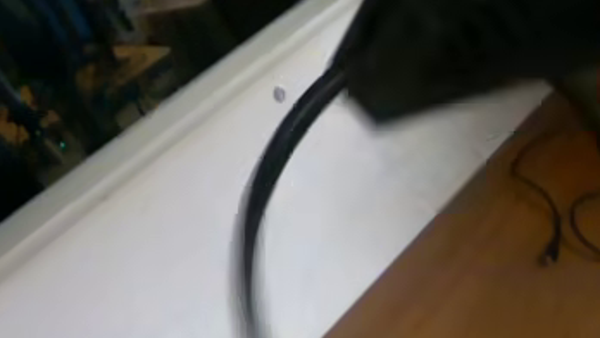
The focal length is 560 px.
> Depth reading at the spot at (450, 266)? (Unit: inches)
31.8 in
> Depth reading at the white wall at (145, 297)? (Unit: inches)
23.8 in
> Depth reading at the spot at (214, 212)? (Unit: inches)
25.4 in
> Depth reading at the spot at (111, 244)? (Unit: inches)
22.5 in
> Depth reading at the spot at (500, 114)? (Unit: inches)
38.8 in
> Depth reading at the spot at (45, 130)? (Unit: inches)
106.7 in
> i need the depth for the spot at (471, 288)
(Unit: inches)
29.9 in
> Tell me if the spot at (481, 257) is nearer to the camera than 70 in. (Y/N)
Y
